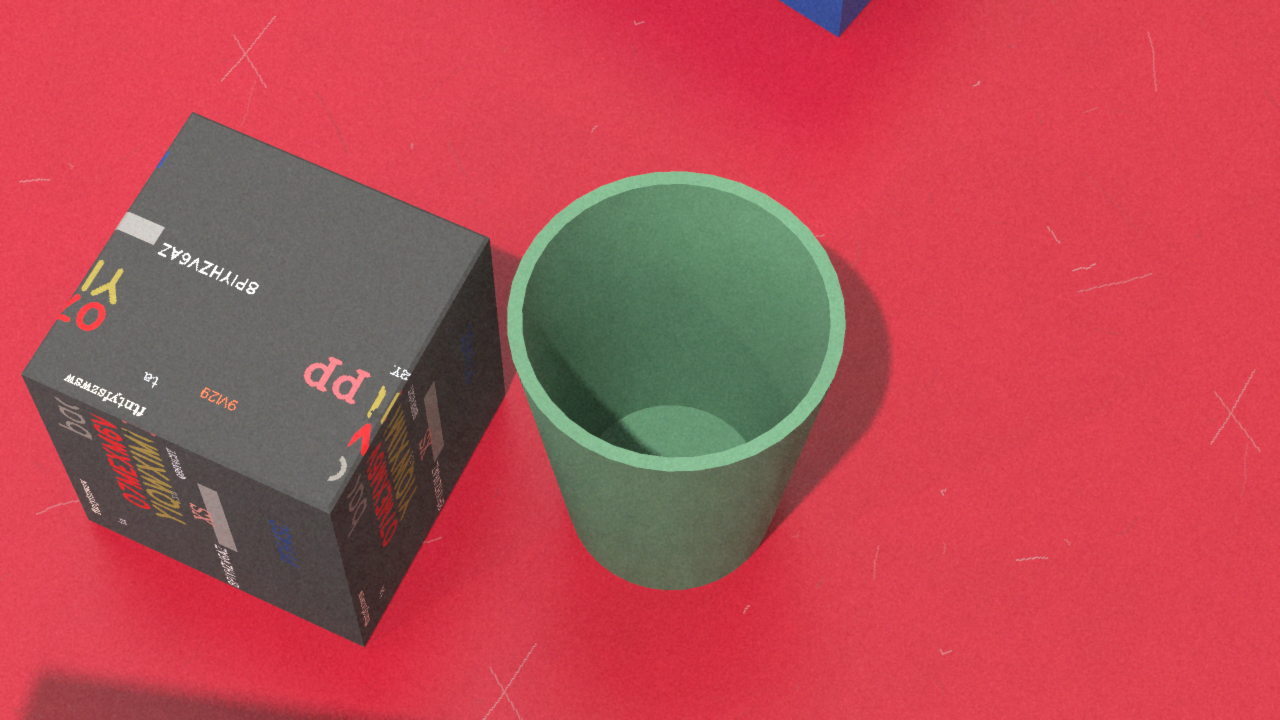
Prompt: Is the cup located at [674, 367] more than 100 cm from where the picture was taken? Reply YES or NO.
Response: NO

Prompt: Figure out whether the point at [836, 266] or the box located at [274, 375] is nearer the camera.
Response: the box located at [274, 375]

Prompt: How far off is the point at [542, 484] from whoever took this picture?
Response: 61.1 cm

Prompt: How much distance separates the camera from the point at [844, 490]?
Response: 61.0 cm

Prompt: Now find how far the cup located at [674, 367] is from the box located at [274, 375].
Response: 10.4 cm

